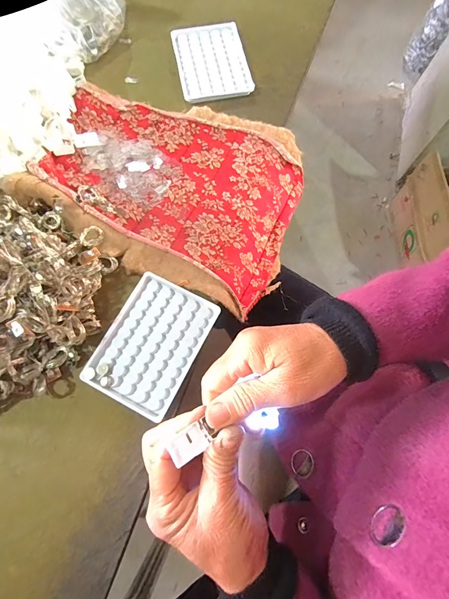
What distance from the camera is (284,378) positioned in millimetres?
224

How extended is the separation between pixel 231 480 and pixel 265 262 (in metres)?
0.241

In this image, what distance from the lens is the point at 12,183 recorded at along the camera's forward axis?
0.339m

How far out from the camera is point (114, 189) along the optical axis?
1.269ft

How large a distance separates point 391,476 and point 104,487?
0.804 ft

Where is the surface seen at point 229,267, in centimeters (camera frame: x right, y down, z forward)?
(0.6, -3.6, 35.7)

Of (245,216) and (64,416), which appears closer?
(64,416)

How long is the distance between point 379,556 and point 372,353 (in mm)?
134

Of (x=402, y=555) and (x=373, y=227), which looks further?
(x=373, y=227)

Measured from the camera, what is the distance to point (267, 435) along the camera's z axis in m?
0.438

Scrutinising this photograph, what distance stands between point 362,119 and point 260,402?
1.567m

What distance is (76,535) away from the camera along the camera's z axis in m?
0.282

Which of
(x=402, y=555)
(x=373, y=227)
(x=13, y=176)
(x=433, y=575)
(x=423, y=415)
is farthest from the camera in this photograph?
(x=373, y=227)

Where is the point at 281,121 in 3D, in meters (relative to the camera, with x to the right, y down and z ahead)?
(0.074, -0.234, 0.423)

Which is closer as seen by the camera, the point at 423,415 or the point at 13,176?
the point at 423,415

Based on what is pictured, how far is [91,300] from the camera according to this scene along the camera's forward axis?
348mm

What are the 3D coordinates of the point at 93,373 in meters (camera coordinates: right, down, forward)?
(-0.129, 0.073, 0.319)

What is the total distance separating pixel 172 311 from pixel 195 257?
64 mm

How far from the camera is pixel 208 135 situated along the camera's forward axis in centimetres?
40.6

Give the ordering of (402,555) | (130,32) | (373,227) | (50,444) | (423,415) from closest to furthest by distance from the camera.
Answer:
(402,555) < (423,415) < (50,444) < (130,32) < (373,227)

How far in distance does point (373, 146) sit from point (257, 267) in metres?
1.170

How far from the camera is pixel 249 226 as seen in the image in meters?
0.377

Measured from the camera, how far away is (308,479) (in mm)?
354
